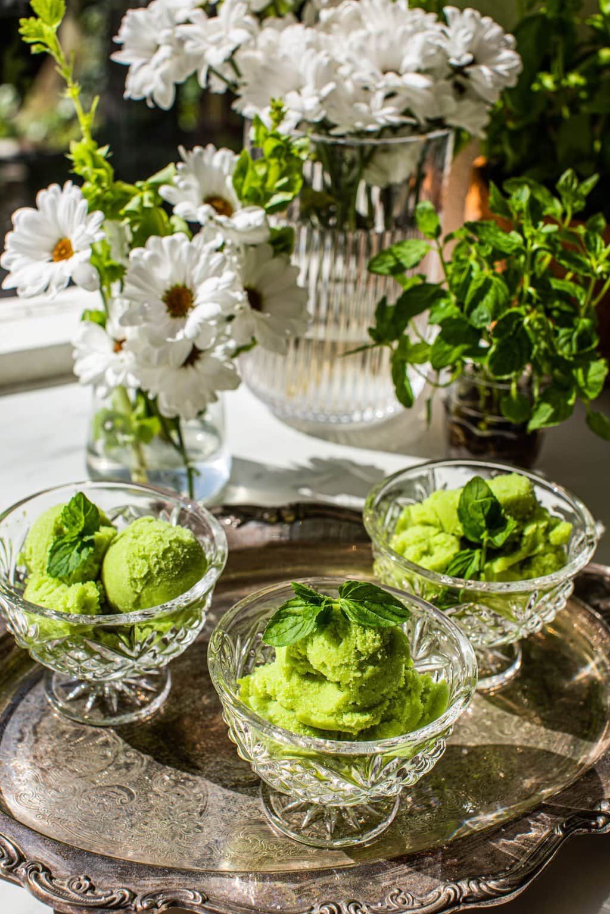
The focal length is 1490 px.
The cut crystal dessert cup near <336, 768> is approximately 114 millimeters in width.
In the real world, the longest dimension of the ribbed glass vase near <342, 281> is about 175 millimeters.
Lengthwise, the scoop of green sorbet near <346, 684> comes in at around 87 millimeters.
